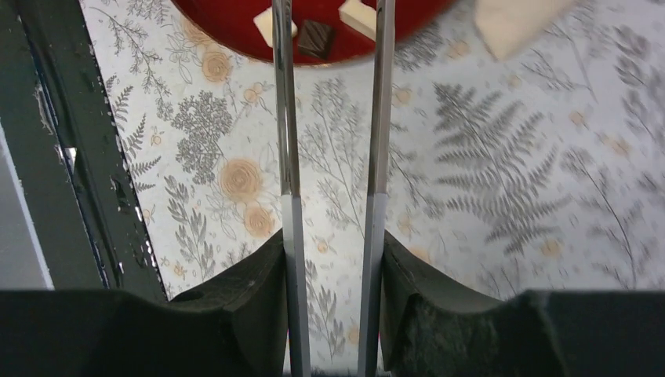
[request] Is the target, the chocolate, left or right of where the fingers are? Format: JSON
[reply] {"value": "left"}
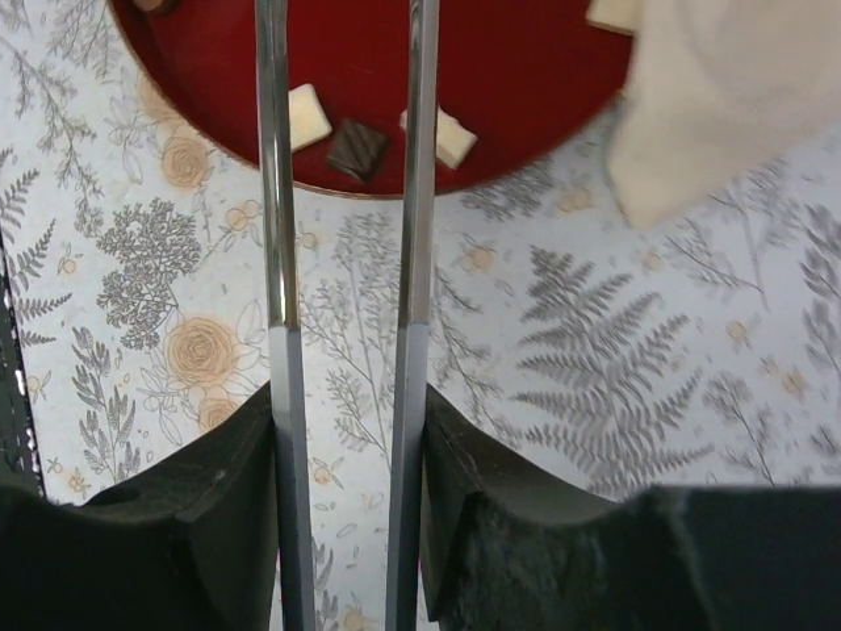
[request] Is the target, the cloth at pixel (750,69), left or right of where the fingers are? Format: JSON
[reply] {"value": "right"}
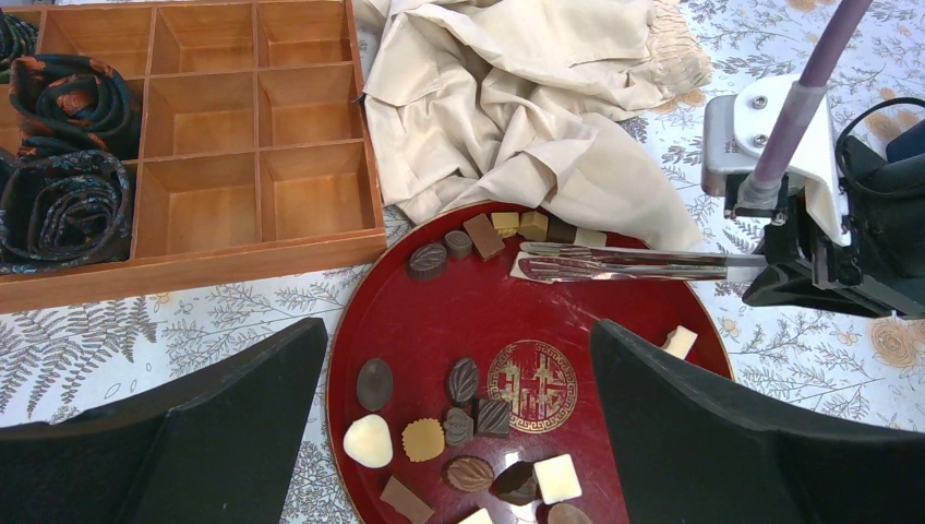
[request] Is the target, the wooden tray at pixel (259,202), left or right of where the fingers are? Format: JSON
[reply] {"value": "left"}
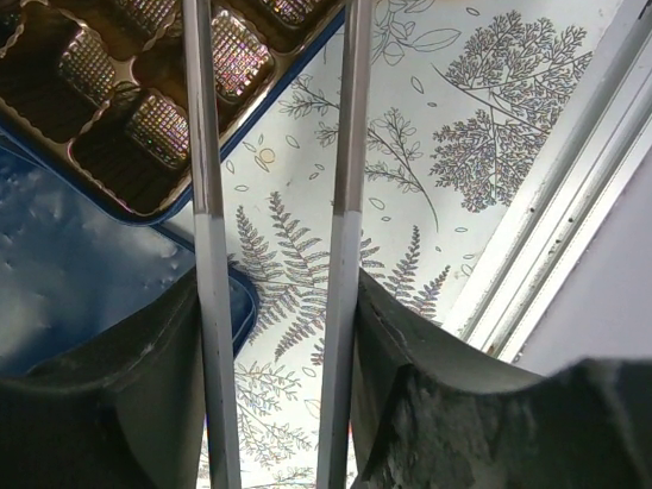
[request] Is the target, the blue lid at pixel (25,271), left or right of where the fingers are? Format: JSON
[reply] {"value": "left"}
